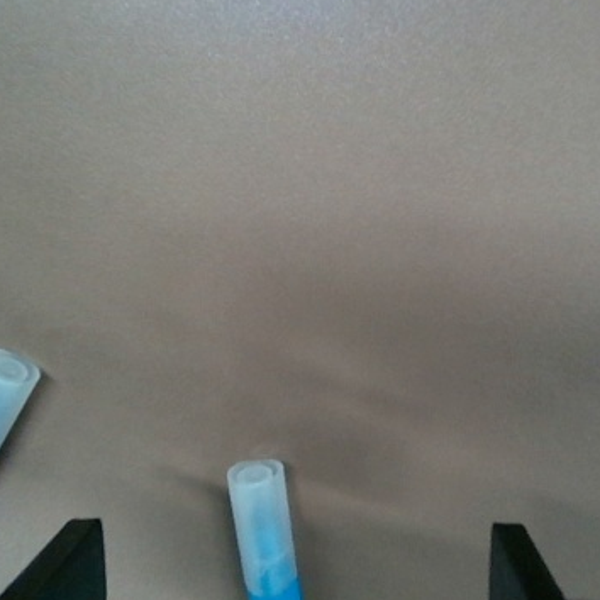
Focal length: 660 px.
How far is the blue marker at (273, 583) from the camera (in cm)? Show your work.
Actual size ≈ 1.5 cm
Edge pixels: (247, 587), (299, 580)
Size in pixels = √((299 - 247)² + (587 - 580)²) = 52 px
Depth = focal length · actual size / size in pixels = 660 · 1.5 / 52 = 19.0 cm
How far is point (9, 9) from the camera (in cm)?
15.7
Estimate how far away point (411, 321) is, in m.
0.169
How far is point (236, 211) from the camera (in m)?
0.165
